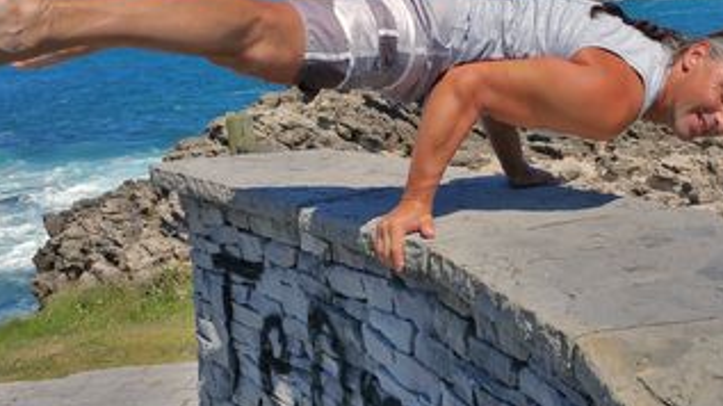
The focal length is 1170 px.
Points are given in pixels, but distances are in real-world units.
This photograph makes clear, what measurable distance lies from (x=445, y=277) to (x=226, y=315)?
251 centimetres

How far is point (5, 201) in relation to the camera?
98.8 ft

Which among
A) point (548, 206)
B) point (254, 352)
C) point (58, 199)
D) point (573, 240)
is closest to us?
point (573, 240)

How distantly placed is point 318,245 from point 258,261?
80 cm

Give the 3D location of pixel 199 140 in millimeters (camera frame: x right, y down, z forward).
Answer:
(-2455, -959, 18004)

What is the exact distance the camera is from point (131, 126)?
5013cm

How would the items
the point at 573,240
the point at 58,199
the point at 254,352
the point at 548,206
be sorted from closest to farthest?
the point at 573,240 < the point at 548,206 < the point at 254,352 < the point at 58,199

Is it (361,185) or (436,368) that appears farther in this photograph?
(361,185)

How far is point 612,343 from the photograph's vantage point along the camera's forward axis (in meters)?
2.68

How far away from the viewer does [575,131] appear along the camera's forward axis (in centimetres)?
389

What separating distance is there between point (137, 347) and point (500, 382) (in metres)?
7.43

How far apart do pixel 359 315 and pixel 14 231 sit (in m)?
21.9

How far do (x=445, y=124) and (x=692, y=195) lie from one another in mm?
10521

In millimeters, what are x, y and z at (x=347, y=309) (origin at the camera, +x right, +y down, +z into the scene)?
(-51, 406, 4532)

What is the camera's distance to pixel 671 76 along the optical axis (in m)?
3.92

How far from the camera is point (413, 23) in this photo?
164 inches

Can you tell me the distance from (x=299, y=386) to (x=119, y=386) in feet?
14.2

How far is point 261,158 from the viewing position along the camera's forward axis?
649cm

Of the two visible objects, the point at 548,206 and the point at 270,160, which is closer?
the point at 548,206

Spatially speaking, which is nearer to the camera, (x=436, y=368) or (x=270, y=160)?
(x=436, y=368)

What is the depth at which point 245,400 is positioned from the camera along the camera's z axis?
5.79m

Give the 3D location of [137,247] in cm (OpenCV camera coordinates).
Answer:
(-278, 55, 1486)

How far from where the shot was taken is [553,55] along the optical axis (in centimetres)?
404
